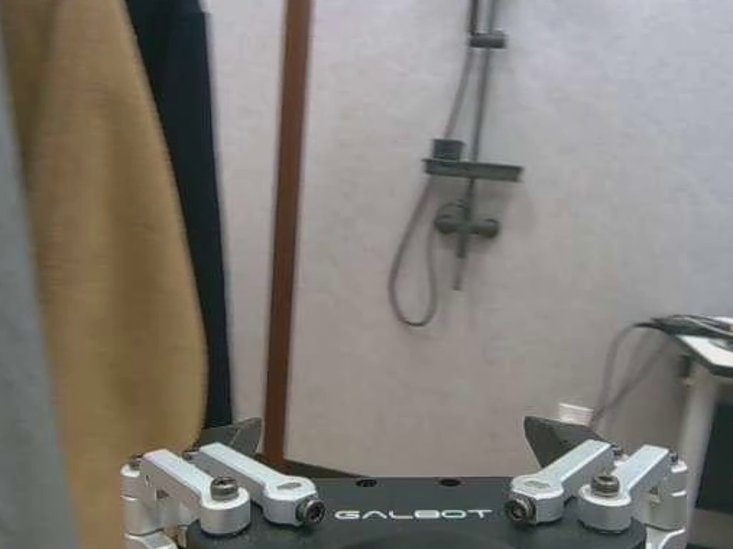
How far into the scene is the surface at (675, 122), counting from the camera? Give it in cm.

158.5 cm

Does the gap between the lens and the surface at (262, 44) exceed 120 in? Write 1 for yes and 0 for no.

0

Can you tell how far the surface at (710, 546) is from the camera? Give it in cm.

166.2 cm

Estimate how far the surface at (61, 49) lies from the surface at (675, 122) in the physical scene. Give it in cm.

163.0 cm

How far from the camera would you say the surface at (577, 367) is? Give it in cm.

172.0 cm

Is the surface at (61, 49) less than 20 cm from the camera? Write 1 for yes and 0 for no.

0

